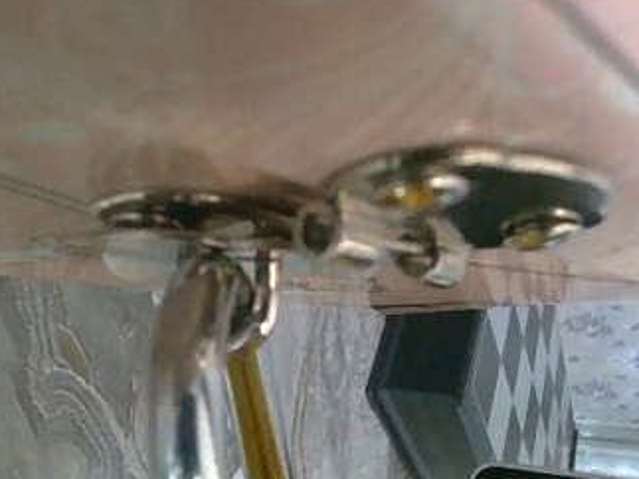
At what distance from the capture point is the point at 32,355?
16.4 centimetres

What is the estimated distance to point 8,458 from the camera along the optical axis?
15.7cm

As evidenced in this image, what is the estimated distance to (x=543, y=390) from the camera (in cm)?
50.8

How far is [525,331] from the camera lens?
17.59 inches

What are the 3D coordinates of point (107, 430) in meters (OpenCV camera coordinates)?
(-0.052, 0.047, 0.186)

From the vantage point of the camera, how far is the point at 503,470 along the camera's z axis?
7.20 inches

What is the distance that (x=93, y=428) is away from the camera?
0.181m

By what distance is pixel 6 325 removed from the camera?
15.8 centimetres

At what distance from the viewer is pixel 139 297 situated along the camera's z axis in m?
0.198

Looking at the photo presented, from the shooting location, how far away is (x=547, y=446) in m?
0.528

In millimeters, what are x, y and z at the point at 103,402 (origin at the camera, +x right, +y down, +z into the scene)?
(-53, 40, 185)
